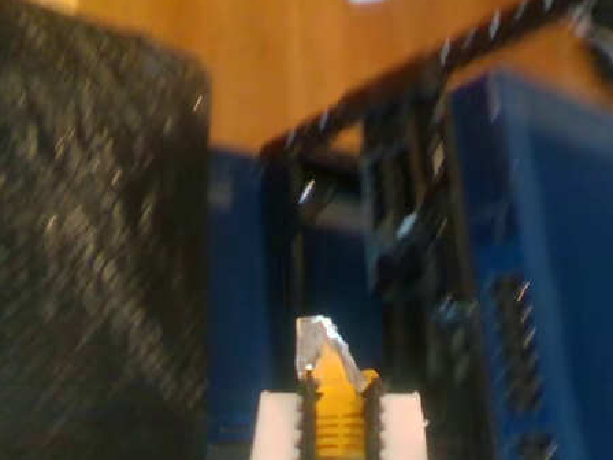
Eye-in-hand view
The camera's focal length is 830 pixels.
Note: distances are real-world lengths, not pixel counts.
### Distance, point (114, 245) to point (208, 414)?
15.5 centimeters

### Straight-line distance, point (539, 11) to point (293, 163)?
26.4 centimeters

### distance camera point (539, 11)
52.9 centimeters

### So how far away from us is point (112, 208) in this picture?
57.8 centimeters

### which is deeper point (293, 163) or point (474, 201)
point (293, 163)

